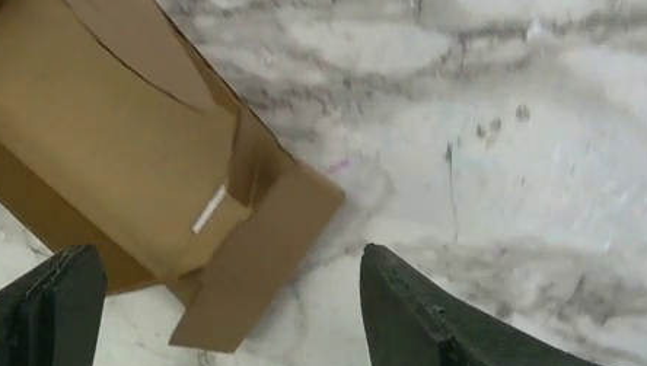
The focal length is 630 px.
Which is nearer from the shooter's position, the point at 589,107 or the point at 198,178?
the point at 589,107

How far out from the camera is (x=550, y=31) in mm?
288

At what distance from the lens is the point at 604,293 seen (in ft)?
0.90

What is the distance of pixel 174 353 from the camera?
1.000ft

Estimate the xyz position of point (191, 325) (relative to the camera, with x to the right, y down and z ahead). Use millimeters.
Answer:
(-53, 57, 251)

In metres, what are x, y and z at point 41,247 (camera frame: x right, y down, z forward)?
(-0.151, 0.034, 0.324)

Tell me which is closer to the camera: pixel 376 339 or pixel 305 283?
pixel 376 339

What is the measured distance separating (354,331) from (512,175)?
0.10 m

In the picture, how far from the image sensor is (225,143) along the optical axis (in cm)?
30.9

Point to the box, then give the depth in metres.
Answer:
[96,117], 0.324 metres

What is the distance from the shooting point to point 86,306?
129mm

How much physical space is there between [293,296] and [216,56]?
12.5cm

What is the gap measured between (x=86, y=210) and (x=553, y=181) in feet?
0.74

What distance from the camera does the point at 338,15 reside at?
1.003ft

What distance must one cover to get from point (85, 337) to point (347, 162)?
186 mm

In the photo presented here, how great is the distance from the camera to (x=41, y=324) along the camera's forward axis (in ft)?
0.33

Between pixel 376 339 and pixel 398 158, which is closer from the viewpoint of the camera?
pixel 376 339

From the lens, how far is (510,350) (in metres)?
0.09
